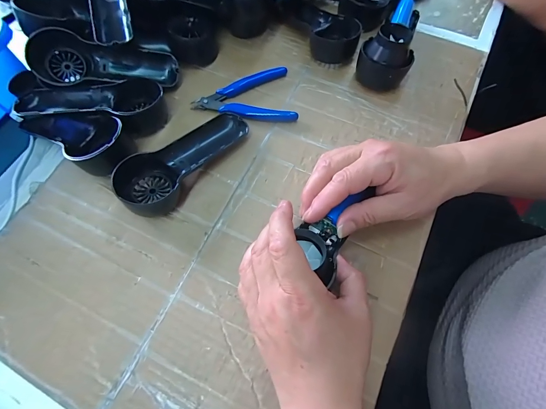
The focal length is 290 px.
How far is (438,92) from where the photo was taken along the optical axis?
1.180 ft

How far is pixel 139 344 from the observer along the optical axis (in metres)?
0.256

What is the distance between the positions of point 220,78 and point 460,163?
0.286 meters

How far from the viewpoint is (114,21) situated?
1.124 feet

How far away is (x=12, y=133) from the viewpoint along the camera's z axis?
348mm

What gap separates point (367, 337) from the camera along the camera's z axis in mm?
206

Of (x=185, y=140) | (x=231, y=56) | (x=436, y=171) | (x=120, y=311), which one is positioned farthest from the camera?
(x=231, y=56)

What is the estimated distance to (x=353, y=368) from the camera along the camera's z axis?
19.3 cm

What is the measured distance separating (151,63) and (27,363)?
330mm

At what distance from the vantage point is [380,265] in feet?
0.925

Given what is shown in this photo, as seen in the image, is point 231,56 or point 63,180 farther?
point 231,56

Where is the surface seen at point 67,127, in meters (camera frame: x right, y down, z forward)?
(-0.226, -0.084, 0.322)

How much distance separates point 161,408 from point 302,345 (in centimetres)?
13.9

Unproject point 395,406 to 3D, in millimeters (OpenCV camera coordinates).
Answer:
(165, 272, 393)

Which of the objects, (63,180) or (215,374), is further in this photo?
(63,180)

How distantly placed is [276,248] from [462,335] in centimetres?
19.8

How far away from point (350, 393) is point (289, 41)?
0.401 metres

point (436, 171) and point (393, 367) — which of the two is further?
point (393, 367)

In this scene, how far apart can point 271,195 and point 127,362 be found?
199 mm

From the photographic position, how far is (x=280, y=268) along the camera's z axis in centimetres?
20.5

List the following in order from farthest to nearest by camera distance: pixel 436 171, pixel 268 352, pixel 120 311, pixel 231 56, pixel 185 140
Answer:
pixel 231 56 → pixel 185 140 → pixel 120 311 → pixel 436 171 → pixel 268 352

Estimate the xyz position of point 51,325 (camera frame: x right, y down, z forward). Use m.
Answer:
(-0.197, 0.108, 0.260)

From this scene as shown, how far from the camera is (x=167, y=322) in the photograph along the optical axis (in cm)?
26.2
